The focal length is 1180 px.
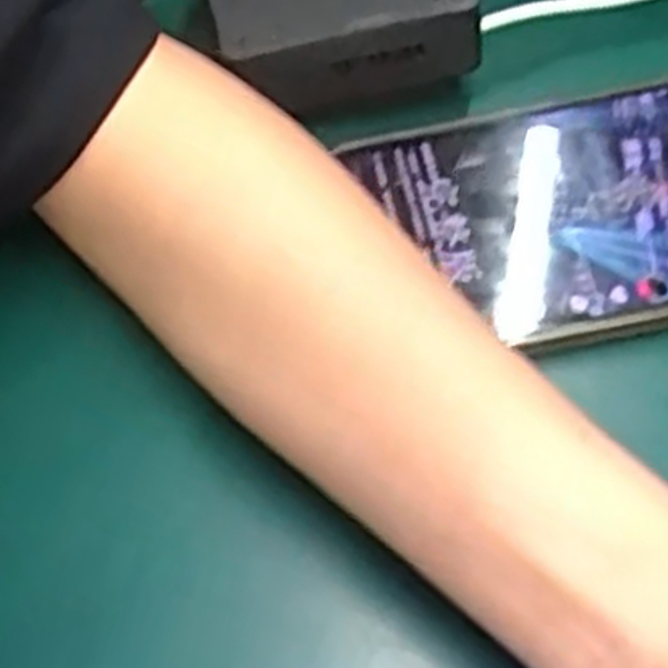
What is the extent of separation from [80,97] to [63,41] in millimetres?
15

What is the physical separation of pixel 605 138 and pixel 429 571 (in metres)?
0.150

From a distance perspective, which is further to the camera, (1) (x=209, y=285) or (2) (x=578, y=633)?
(1) (x=209, y=285)

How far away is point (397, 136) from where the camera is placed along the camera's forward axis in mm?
358

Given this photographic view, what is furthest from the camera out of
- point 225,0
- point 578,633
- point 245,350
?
point 225,0

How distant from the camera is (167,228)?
0.285 metres

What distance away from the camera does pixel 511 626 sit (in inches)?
10.30

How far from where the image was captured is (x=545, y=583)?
249 millimetres

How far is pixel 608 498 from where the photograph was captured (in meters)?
0.251

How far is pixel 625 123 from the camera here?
1.172ft

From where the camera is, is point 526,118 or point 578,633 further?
point 526,118

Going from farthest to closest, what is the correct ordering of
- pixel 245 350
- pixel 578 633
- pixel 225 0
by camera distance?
pixel 225 0
pixel 245 350
pixel 578 633

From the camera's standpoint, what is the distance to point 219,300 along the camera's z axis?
0.282m

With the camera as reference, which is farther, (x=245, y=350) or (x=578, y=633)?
(x=245, y=350)

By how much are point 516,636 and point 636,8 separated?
8.24 inches

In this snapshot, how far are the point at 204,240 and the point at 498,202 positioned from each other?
101 mm

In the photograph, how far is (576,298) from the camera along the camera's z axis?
333 mm

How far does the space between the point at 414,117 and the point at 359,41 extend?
41 millimetres

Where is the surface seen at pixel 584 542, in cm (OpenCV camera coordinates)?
(5.1, 4.2, 24.8)

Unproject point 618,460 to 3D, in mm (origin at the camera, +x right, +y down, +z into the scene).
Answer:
(61, 27, 259)

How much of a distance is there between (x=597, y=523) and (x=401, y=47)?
15.4 cm

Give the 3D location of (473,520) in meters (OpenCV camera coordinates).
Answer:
(0.029, 0.039, 0.257)

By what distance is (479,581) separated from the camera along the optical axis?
0.862 feet
